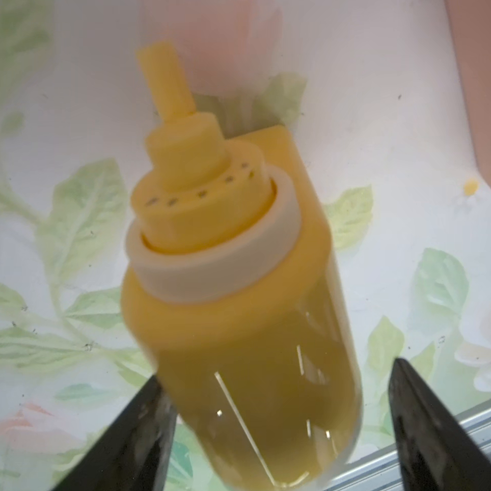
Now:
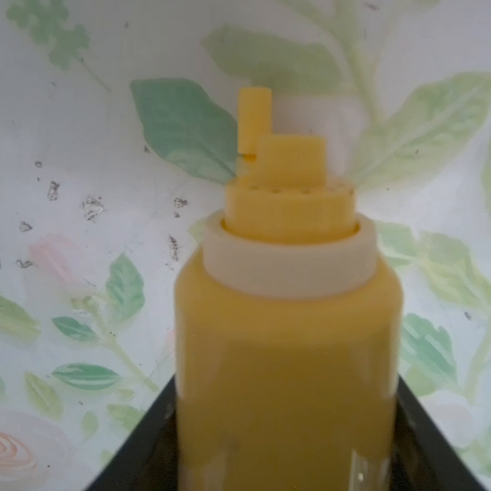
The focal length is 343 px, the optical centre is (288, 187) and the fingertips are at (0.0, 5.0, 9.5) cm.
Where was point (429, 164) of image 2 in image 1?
[108, 237]
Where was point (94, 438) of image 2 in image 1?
out of view
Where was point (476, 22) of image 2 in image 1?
[64, 128]
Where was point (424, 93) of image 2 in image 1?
[64, 191]
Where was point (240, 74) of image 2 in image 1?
out of view
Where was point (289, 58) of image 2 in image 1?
out of view
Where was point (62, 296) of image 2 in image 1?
out of view
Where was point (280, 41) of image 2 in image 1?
out of view
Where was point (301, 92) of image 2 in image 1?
out of view
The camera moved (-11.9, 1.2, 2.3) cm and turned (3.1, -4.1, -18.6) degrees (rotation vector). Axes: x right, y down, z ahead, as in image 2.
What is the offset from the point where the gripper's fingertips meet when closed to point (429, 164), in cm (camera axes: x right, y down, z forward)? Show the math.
Match in image 1: (108, 237)
Lens distortion: small
Without the rotation = (108, 237) rotated by (-3.1, 4.1, 18.6) degrees = (128, 199)
Disparity in x = 128 - 429 = -301 px
Pixels from centre = 128 - 288 = -160 px
Depth = (focal length * move right - pixels from centre * move ahead) / disparity = (343 * (-11.9) - (-160) * 2.3) / (-301) = (-4081.7 - (-368)) / (-301) = -3713.7 / (-301) = 12.3 cm
Right of the camera = (x - centre x) * depth / focal length = (429 - 288) * 12.3 / 343 = 5.1 cm
Down from the camera = (y - centre y) * depth / focal length = (164 - 187) * 12.3 / 343 = -0.8 cm
Offset = (right, down, depth) - fingertips = (5.1, -0.8, 12.3) - (0.0, 5.0, 9.5) = (5.1, -5.8, 2.8) cm
Would the fingertips close on that exact spot? no
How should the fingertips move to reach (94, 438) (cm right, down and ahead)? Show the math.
Match in image 1: out of view, so can't triangulate
Depth by eye ≈ 20.8 cm
Right of the camera ≈ -11.8 cm
Down from the camera ≈ 14.3 cm
Offset = (right, down, depth) - fingertips = (-11.8, 14.3, 20.8) - (0.0, 5.0, 9.5) = (-11.8, 9.3, 11.3) cm
Would the fingertips close on that exact spot? no
